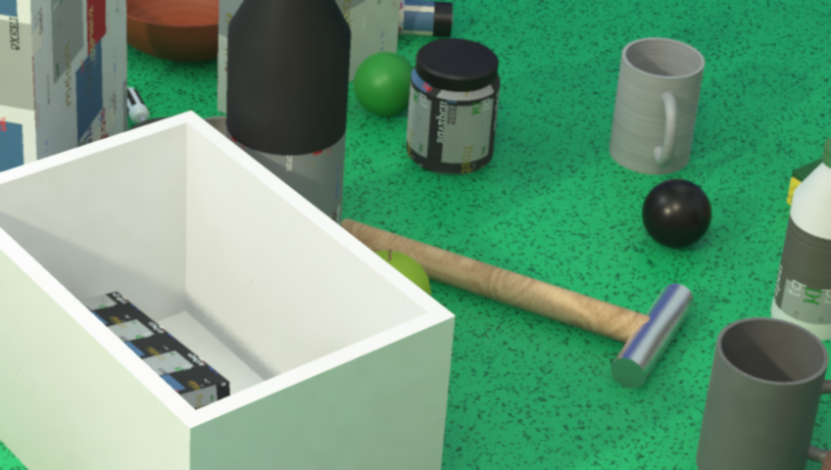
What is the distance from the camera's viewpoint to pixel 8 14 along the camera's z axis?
1499 millimetres

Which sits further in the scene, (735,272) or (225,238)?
(735,272)

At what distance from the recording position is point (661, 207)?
66.79 inches

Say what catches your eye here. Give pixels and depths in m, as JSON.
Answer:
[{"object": "jar", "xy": [453, 107], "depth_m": 1.755}, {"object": "battery", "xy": [425, 18], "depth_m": 1.979}]

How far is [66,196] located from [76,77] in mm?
172

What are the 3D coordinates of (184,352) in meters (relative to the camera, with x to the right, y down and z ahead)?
(-0.153, 0.078, 1.409)

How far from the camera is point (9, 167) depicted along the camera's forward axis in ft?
5.158

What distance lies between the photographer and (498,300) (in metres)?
1.642

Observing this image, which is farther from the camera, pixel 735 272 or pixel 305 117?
pixel 735 272

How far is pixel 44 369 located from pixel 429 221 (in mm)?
453

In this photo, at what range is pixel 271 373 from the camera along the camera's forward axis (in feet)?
5.027

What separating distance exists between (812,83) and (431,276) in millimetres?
507

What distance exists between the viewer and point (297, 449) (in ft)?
4.285

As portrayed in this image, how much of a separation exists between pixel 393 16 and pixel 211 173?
472mm

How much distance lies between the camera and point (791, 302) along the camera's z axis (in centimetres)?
162.7

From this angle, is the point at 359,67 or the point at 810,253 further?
the point at 359,67

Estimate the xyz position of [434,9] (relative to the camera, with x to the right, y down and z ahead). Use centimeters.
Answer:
(1.8, -21.1, 198.1)

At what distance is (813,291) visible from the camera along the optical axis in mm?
1612
